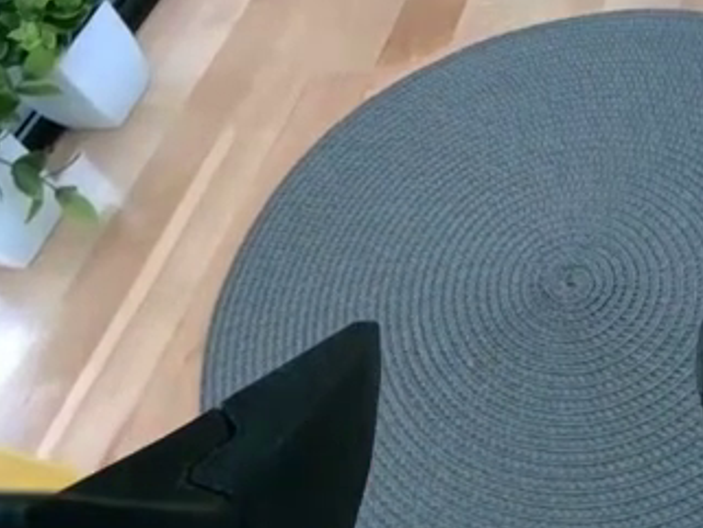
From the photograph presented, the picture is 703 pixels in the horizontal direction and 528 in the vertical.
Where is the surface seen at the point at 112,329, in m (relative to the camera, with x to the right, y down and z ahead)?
(-0.130, 0.036, 0.415)

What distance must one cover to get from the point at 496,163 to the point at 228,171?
0.173 metres

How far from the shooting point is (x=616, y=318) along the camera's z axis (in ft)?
0.979

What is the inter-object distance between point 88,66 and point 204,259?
17.4 cm

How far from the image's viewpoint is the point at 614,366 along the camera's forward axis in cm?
28.7

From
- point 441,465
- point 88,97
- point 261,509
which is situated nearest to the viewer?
point 261,509

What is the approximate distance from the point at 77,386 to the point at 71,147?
20.8cm

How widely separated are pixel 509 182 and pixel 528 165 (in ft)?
0.049

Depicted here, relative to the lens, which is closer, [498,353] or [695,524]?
[695,524]

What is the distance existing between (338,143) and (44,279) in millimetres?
198

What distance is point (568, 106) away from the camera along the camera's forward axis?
1.239 ft

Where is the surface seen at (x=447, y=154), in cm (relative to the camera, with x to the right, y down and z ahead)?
(5.5, -6.2, 39.3)

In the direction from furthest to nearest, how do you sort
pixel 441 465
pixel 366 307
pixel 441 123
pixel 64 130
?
1. pixel 64 130
2. pixel 441 123
3. pixel 366 307
4. pixel 441 465

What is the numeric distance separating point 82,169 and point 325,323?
251 millimetres

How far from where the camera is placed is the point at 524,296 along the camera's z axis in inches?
12.71

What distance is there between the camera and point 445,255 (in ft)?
1.159

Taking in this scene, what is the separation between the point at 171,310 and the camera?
405 mm

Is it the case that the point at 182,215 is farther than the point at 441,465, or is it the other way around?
the point at 182,215

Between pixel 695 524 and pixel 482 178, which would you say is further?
pixel 482 178

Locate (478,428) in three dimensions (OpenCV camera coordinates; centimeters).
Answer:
(5.4, 6.9, 29.7)

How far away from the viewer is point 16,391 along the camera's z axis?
1.366 ft

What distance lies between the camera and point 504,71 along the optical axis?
0.412 metres

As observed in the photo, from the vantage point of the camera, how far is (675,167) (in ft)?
1.075
